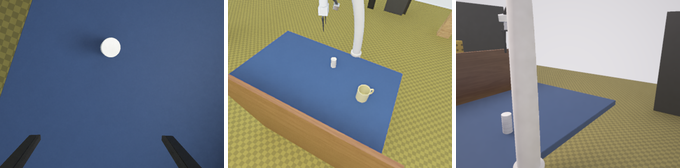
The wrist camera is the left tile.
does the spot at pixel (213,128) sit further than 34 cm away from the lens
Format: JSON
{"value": true}

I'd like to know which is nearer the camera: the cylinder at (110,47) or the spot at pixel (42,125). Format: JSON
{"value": "cylinder at (110,47)"}

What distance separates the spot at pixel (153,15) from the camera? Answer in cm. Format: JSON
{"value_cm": 40.3}

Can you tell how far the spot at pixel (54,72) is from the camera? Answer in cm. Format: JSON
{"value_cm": 40.9}

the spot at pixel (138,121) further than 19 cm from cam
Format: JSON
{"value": true}

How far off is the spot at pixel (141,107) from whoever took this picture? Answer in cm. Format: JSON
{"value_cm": 44.7}

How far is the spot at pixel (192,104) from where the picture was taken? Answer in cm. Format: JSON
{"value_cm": 45.9}

